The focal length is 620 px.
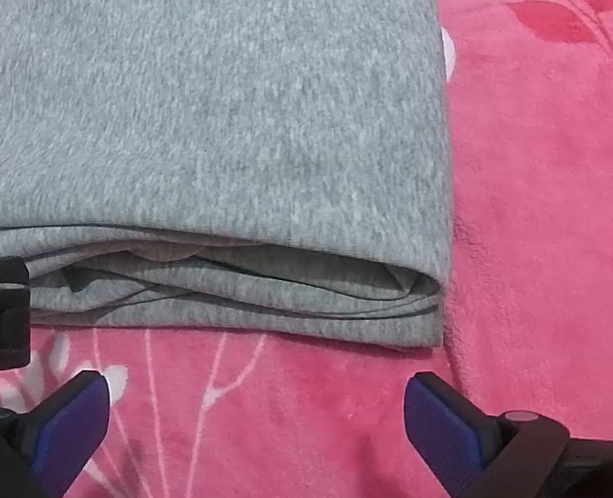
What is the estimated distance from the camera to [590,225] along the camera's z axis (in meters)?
0.25

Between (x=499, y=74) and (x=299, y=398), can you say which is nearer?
(x=299, y=398)

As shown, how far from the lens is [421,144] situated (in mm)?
237

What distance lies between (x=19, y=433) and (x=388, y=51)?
21.7cm

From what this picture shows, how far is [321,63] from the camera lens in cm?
25.0

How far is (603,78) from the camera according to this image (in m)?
0.30

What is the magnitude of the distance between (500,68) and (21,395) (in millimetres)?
273

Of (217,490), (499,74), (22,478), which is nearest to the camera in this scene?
(22,478)

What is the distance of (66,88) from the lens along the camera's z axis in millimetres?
259

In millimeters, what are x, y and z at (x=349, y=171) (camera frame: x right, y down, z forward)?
(15, -28, 223)

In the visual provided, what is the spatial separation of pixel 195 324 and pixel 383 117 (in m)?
0.11

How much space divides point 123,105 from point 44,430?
0.595 ft

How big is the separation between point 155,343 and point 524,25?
26.2 centimetres

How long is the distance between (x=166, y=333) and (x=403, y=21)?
169 millimetres

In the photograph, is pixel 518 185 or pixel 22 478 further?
pixel 518 185

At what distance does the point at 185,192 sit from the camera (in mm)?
217

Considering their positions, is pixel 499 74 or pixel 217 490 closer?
pixel 217 490

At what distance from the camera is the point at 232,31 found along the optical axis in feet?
0.87

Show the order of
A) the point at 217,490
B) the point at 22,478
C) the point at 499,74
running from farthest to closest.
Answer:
the point at 499,74 → the point at 217,490 → the point at 22,478

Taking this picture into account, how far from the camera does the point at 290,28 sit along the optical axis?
26.3 centimetres

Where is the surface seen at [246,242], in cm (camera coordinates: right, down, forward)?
(-2.0, -0.2, 21.2)

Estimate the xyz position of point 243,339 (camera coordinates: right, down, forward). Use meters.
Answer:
(-0.023, 0.034, 0.233)

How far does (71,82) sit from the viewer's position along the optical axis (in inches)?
10.27
